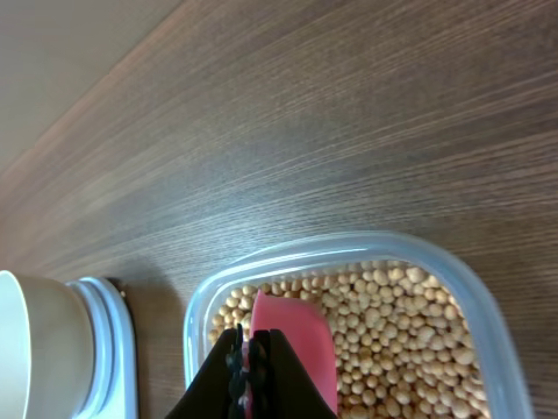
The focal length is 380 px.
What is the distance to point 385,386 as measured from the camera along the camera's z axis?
0.186 metres

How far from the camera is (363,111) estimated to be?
0.803ft

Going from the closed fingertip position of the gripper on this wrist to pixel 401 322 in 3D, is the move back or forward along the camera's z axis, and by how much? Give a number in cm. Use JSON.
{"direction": "forward", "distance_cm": 9.1}

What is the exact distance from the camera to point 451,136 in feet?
0.691

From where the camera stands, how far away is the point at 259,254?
194 millimetres

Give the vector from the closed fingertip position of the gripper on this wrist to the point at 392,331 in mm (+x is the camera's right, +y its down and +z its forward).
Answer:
(62, 25, 94)

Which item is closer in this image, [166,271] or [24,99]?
[166,271]

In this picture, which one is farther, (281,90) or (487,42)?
(281,90)

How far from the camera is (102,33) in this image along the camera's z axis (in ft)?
1.345

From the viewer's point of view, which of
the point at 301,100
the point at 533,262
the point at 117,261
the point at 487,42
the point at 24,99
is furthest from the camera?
the point at 24,99

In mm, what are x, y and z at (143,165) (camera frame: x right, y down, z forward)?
(-146, -47, 398)

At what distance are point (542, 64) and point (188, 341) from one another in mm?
233

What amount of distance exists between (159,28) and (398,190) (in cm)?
33.0

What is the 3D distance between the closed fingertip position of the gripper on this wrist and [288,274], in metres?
0.103

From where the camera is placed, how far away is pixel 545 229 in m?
0.181

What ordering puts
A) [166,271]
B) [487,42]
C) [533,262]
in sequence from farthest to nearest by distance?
[166,271] > [487,42] > [533,262]

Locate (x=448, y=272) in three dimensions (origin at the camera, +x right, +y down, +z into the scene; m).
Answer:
(0.059, 0.022, 0.137)

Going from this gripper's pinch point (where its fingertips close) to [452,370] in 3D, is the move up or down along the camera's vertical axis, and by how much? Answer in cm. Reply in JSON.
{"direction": "down", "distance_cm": 3.5}

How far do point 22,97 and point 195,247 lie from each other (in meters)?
0.378

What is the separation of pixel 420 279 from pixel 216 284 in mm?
105

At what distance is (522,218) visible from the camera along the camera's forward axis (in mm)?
187

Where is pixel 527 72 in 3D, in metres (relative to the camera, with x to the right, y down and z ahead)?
(0.122, -0.067, 0.193)

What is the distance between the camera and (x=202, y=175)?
0.334 meters

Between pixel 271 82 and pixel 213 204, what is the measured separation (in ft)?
0.366

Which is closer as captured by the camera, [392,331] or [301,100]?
[392,331]

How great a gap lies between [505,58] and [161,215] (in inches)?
11.80

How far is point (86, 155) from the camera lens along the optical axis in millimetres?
486
